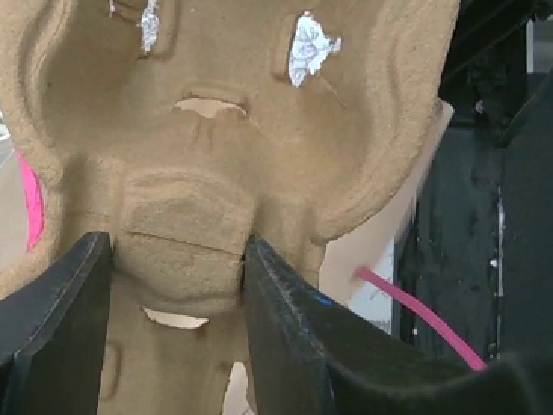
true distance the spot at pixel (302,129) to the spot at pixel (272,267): 6.7 cm.
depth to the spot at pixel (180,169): 14.4 cm.
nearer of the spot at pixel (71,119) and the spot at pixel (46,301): The spot at pixel (46,301).
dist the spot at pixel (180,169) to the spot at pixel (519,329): 41.0 cm.
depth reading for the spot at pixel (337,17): 16.6 cm.
